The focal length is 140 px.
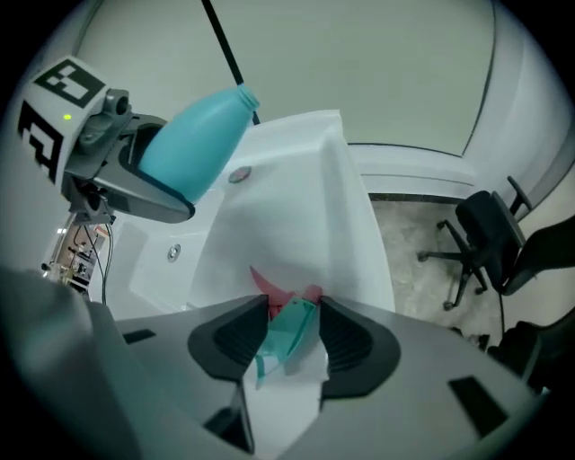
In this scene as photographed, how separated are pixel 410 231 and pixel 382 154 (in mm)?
616

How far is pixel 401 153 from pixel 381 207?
0.460 metres

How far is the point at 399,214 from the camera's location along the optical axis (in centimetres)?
93.3

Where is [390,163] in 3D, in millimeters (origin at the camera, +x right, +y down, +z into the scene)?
(734, -494, 805)

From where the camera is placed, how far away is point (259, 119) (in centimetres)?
79.4

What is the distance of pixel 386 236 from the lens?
0.895m

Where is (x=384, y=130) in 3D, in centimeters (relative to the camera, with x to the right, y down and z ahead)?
(65.7, -69.9, 71.1)

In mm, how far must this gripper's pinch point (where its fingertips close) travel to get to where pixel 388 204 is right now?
1255

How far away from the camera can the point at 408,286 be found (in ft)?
2.289

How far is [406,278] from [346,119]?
1.144m

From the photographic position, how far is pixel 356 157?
0.860 meters

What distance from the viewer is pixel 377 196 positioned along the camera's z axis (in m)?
0.997

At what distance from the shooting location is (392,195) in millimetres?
952

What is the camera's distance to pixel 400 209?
948 mm

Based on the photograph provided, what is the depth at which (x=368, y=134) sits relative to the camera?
2.503ft

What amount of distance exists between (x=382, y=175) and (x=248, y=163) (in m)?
1.013

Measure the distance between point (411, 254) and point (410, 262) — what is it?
0.064 metres

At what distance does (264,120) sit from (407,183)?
3.844 feet

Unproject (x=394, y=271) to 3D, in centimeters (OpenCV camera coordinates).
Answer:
(71.6, 28.6, 77.5)
